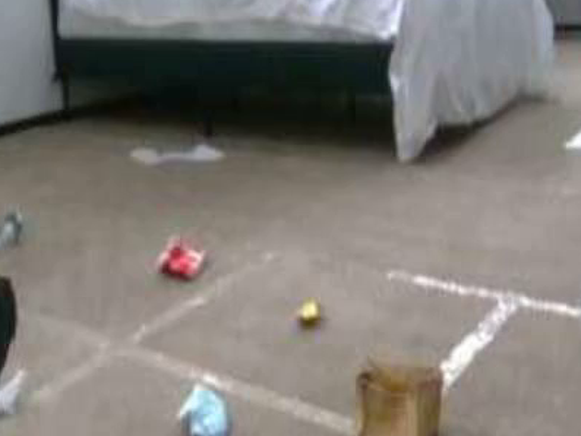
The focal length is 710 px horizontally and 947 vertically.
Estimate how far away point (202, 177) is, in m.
2.65
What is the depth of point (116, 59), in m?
3.50
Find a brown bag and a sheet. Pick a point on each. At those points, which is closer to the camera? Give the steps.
Brown bag: at (398, 394), depth: about 111.9 cm
Sheet: at (467, 25), depth: about 288.4 cm
Comparison: 111.9 < 288.4
Closer to the camera: brown bag
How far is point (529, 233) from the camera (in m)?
1.94
